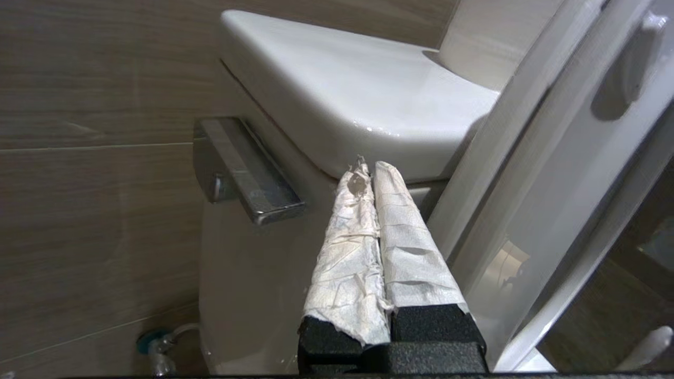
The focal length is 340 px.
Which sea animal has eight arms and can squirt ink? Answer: An octopus
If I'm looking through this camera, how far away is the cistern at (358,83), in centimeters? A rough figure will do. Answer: 18
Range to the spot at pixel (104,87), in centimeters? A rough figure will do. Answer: 30
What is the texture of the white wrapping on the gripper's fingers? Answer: Wrinkled and rough, with frayed edges
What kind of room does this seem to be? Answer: It looks like a bathroom, with a toilet against a tiled wall.
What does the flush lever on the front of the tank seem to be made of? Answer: Shiny metal, or chrome-plated
